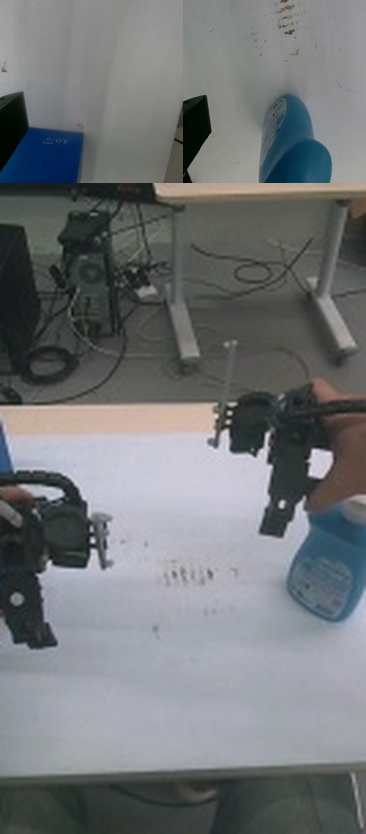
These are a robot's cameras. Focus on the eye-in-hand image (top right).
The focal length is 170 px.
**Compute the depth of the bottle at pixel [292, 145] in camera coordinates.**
14 cm

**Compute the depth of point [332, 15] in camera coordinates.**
25 cm

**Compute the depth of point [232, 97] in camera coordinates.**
28 cm

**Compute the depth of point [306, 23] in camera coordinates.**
25 cm

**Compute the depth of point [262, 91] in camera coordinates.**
28 cm

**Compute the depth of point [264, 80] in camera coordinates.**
27 cm

